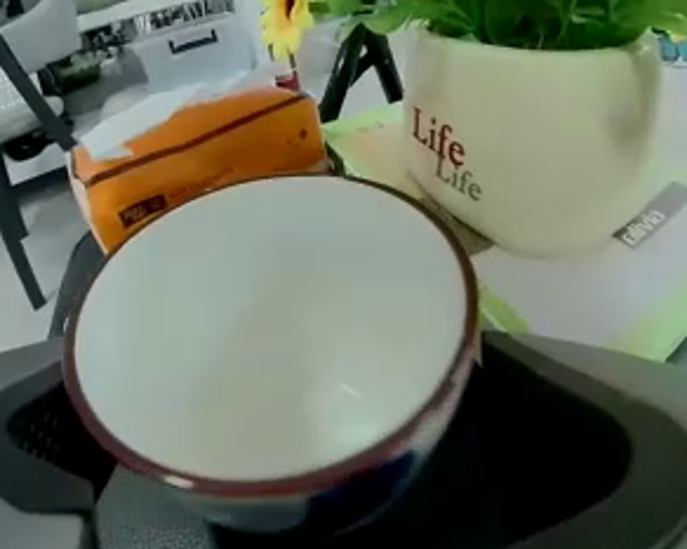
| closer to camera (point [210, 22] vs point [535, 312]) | Point [535, 312]. |
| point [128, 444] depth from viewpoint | 3 inches. |
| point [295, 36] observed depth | 3 inches. |
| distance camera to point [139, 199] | 7 inches. |
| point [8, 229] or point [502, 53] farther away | Point [8, 229]. |
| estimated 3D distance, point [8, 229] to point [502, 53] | 38 inches. |
